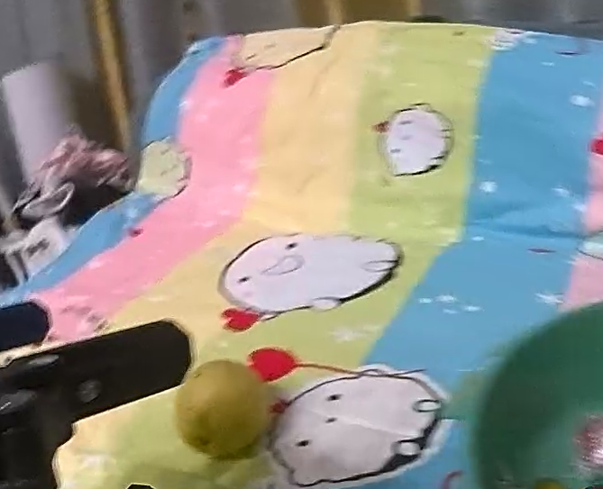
Is point (x=556, y=357) less than 10 cm out from the lens? Nope.
Where along the depth axis is point (x=592, y=415), counting from the camera? (in centimetres) Roughly is fine. Roughly 25 cm.
Which of these two is further from the camera: point (x=552, y=471), point (x=58, y=363)? Point (x=552, y=471).
Estimate how far from the lens point (x=559, y=422) is. (in centimetres) Roughly is fine. Roughly 25 cm.
Point (x=176, y=353) is how far from the camera? (in centimetres) Roughly is fine. Roughly 15 cm.
what depth is point (x=240, y=179) at
(in centimetres) Roughly is fine. Roughly 66 cm.
how far is point (x=176, y=353) from point (x=240, y=179) in real life
(in centimetres) Roughly is fine. Roughly 53 cm.
